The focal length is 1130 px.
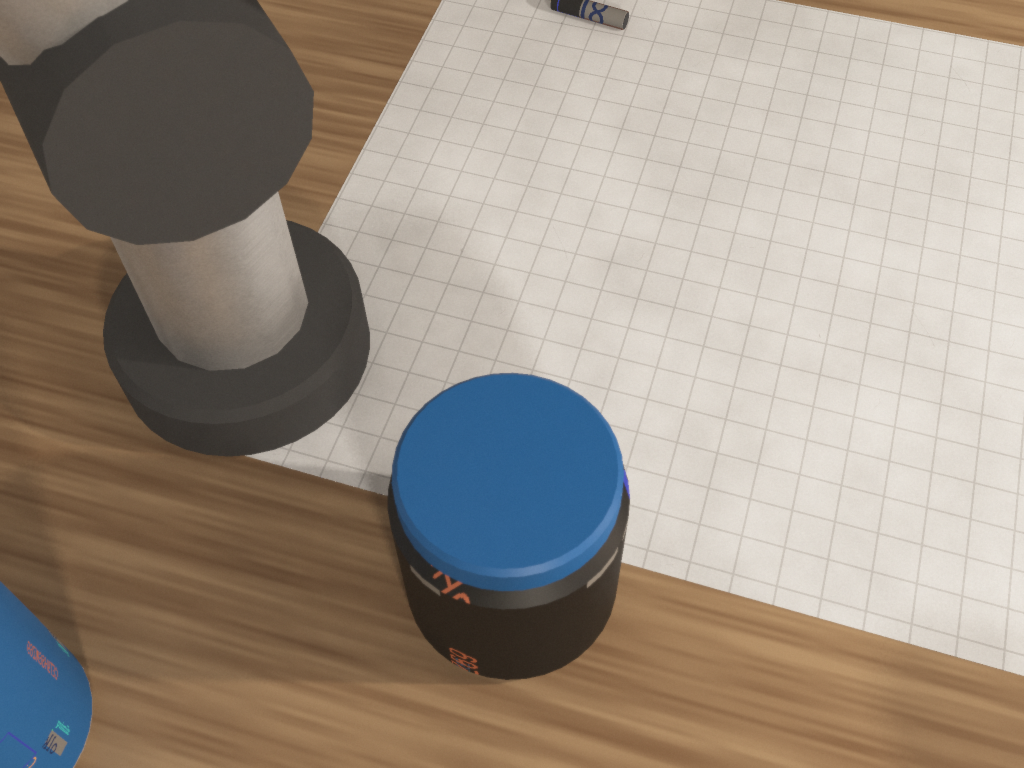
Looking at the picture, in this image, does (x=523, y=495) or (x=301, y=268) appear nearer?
(x=523, y=495)

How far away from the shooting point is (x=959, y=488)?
0.473 meters

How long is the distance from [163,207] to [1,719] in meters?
0.171

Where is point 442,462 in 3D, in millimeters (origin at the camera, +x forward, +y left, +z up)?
(373, 23, -26)

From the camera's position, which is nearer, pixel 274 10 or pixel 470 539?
pixel 470 539

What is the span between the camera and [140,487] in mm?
480

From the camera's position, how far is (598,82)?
0.611 m

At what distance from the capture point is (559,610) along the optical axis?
377mm

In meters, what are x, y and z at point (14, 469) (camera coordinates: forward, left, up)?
(0.485, 0.214, -0.037)

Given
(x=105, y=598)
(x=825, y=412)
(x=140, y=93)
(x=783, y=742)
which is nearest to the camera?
(x=140, y=93)

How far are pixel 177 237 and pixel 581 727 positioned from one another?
9.01 inches

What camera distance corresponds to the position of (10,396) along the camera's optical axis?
0.506 metres

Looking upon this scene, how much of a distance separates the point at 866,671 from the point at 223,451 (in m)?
0.275

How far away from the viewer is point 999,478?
1.560 feet

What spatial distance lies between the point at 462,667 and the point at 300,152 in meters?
0.198

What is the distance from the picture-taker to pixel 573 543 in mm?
357

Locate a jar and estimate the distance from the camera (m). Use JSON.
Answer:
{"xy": [509, 523], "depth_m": 0.361}

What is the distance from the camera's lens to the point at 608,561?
37.5cm
